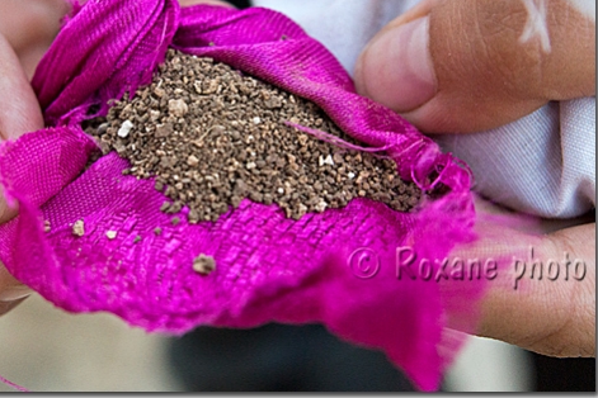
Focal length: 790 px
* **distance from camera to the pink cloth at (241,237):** 5 inches
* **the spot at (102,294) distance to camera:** 5 inches
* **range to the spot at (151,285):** 5 inches
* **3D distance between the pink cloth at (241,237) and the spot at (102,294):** 1 inch
